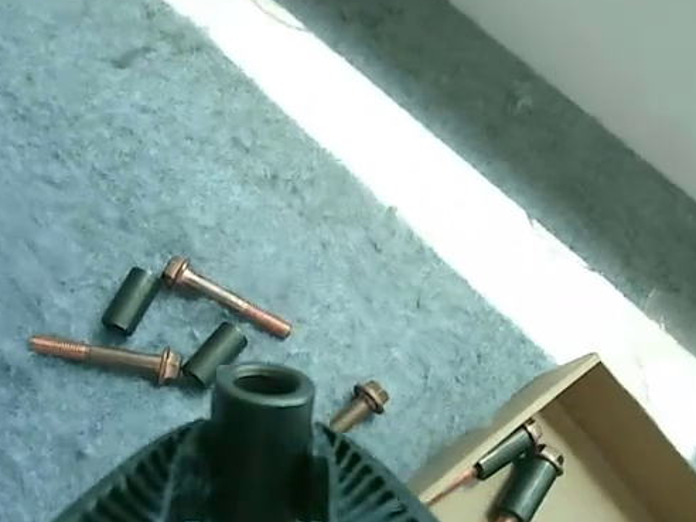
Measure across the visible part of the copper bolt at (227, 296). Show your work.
True span ≈ 7.4 cm
Endpoints: (166, 266), (290, 328)
Apparent span = √((290 − 166)² + (328 − 266)²) = 139 px
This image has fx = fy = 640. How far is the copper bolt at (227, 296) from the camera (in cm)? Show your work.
Distance from the camera = focal length × true span ÷ apparent span = 640 × 7.4 ÷ 139 = 34.1 cm
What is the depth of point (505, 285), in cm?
39.4
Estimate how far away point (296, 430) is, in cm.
11.0
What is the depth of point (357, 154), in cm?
40.6
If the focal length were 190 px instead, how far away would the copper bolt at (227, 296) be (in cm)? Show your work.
Distance from the camera = focal length × true span ÷ apparent span = 190 × 7.4 ÷ 139 = 10.1 cm
